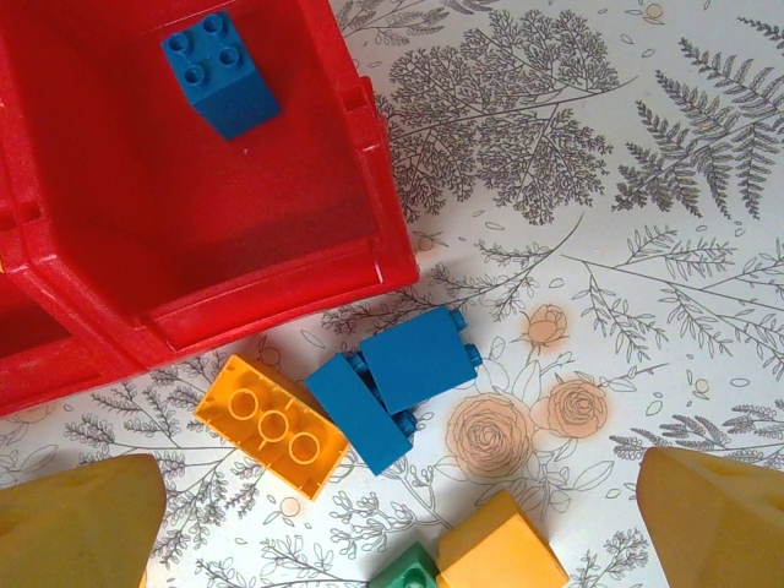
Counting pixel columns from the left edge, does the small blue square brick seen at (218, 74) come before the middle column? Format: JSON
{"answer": "yes"}

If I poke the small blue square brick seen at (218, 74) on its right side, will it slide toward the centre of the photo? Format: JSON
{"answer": "no"}

